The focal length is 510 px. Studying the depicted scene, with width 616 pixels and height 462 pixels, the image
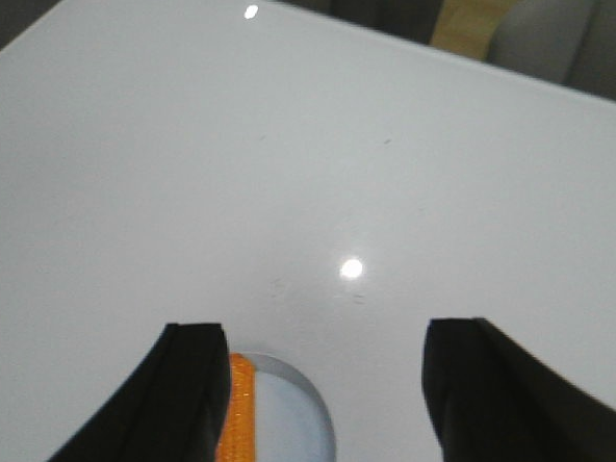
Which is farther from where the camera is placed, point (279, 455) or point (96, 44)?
point (96, 44)

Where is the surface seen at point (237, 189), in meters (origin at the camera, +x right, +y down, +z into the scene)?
(-0.084, -0.049, 0.615)

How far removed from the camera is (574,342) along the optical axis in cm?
50.1

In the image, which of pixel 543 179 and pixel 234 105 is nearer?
pixel 543 179

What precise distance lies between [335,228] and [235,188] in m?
0.133

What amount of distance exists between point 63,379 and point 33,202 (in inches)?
9.01

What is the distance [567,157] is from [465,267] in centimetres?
20.4

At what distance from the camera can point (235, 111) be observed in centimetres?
68.1

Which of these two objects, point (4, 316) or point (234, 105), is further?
point (234, 105)

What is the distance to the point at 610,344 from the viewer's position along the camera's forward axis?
498mm

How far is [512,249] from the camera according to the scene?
0.556 m

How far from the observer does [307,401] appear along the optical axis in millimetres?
482

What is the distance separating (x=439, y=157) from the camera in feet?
2.049

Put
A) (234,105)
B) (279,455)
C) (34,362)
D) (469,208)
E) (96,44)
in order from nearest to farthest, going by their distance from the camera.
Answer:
1. (279,455)
2. (34,362)
3. (469,208)
4. (234,105)
5. (96,44)

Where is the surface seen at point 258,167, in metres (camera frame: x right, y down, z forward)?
(-0.061, -0.079, 0.632)

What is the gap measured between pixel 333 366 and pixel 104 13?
2.122 feet

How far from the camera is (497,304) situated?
52.5 cm

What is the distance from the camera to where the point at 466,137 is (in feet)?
2.090

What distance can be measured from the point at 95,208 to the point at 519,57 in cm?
63.2

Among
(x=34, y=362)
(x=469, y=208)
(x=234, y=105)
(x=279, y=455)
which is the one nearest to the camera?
(x=279, y=455)

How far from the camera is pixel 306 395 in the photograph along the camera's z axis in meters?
0.484

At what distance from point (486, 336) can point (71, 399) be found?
0.492m

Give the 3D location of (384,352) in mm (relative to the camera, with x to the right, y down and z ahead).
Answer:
(75, 119, 505)
